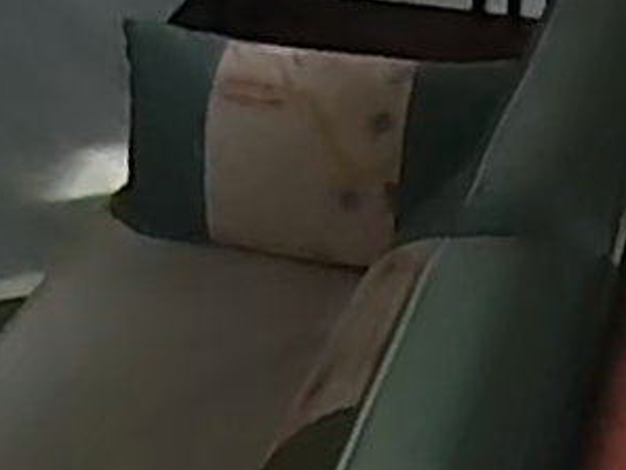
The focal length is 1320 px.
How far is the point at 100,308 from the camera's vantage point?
64.85 inches

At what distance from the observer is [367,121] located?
5.134ft

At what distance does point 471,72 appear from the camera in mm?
1558

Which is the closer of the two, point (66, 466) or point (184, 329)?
point (66, 466)

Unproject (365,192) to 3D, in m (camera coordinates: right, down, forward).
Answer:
(0.063, -0.050, 1.579)

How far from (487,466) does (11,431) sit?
887 millimetres

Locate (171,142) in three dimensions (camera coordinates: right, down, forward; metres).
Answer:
(-0.182, -0.120, 1.713)

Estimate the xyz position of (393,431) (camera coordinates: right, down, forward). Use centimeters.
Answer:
(4.5, 10.9, 73.4)

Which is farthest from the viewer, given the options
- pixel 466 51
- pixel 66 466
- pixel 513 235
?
pixel 466 51

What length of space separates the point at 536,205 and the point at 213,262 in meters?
0.84

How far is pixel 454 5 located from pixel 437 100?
0.38 meters

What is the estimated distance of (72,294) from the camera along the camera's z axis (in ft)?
5.46

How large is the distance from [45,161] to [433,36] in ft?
3.34

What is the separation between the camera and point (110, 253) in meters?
1.71

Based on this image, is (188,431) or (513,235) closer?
(513,235)

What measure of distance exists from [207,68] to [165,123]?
0.291ft

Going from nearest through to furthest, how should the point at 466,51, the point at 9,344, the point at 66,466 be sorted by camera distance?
the point at 66,466, the point at 9,344, the point at 466,51

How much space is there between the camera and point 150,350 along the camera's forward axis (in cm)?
160.7

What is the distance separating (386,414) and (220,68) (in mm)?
940

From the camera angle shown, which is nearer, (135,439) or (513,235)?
(513,235)

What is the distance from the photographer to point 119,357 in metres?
1.59

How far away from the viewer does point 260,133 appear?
1593 mm

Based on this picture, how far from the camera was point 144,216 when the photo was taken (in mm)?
1727
